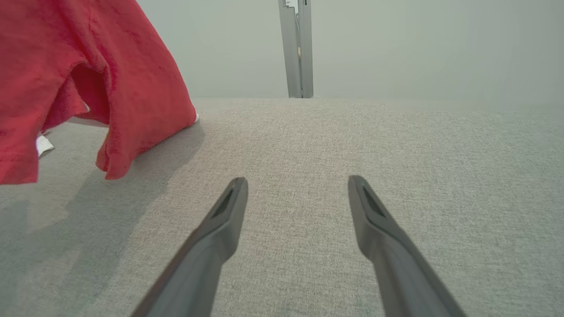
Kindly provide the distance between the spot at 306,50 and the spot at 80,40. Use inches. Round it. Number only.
22
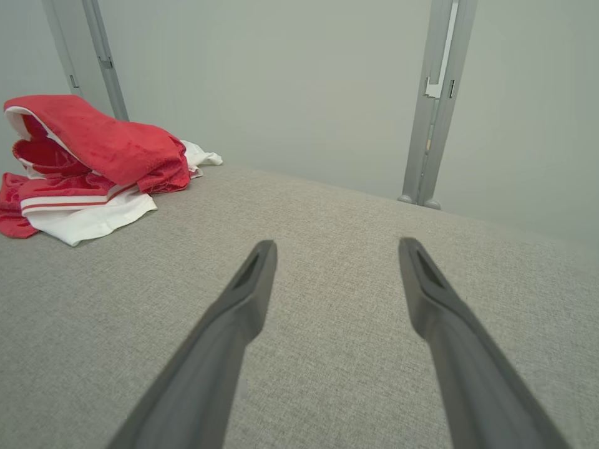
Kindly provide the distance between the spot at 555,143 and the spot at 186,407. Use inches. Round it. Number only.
28
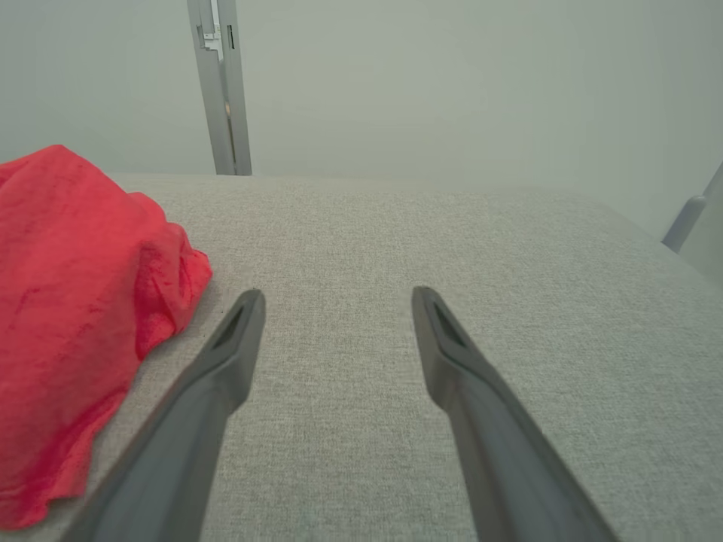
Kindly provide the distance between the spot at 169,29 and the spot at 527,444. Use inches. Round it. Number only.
30
